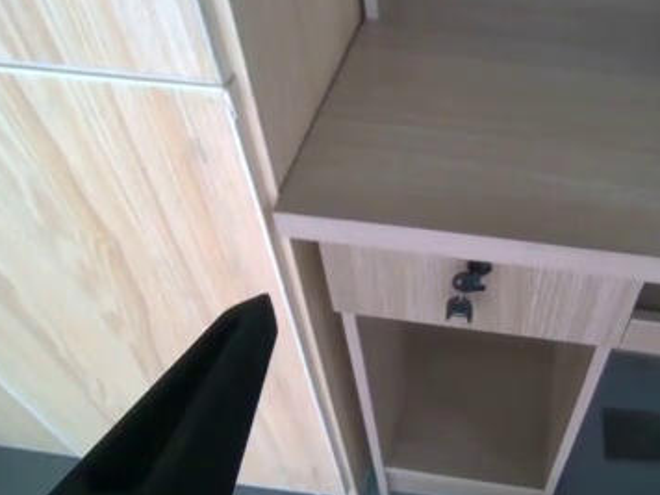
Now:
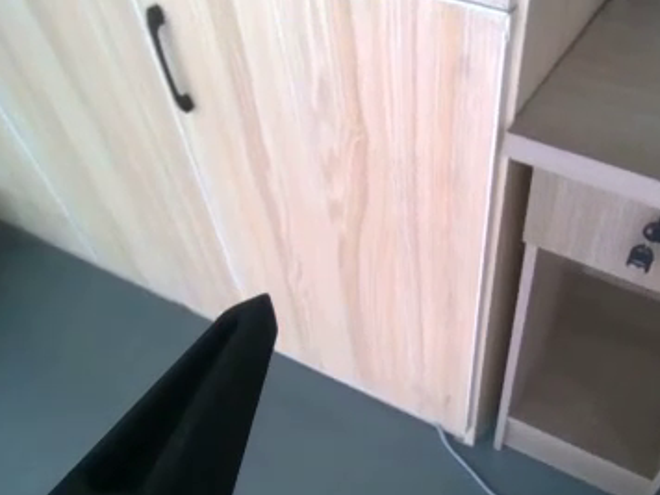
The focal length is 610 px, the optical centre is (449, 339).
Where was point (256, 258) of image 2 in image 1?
[44, 384]
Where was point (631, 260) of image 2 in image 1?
[450, 312]
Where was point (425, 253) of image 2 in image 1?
hidden
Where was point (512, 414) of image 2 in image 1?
[388, 464]
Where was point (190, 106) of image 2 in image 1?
out of view
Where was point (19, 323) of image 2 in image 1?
out of view
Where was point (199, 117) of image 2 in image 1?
out of view
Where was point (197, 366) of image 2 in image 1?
on the gripper
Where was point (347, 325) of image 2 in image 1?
hidden
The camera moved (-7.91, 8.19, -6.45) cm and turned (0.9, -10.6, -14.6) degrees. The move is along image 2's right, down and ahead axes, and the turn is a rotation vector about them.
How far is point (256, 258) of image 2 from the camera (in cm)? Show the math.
Match in image 1: (44, 384)
Lens distortion: small
Corrected for the turn = (44, 384) rotated by (-0.9, 10.6, 14.6) degrees = (190, 309)
Disparity in x = 190 − 256 = -66 px
Pixels from centre = 190 − 449 = -259 px
Depth = (focal length × move right − pixels from centre × move ahead) ÷ disparity = (610 × (-7.91) − (-259) × (-6.45)) ÷ (-66) = (-4825.1 − 1670.55) ÷ (-66) = -6495.65 ÷ (-66) = 98.4 cm
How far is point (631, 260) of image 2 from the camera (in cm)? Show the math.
Match in image 1: (450, 312)
Lens distortion: small
Corrected for the turn = (450, 312) rotated by (-0.9, 10.6, 14.6) degrees = (569, 337)
Disparity in y = 337 − 260 = 77 px
Pixels from centre = 337 − 339 = -2 px
Depth = (focal length × move down − pixels from centre × move ahead) ÷ disparity = (610 × 8.19 − (-2) × (-6.45)) ÷ 77 = (4995.9 − 12.9) ÷ 77 = 4983 ÷ 77 = 64.7 cm
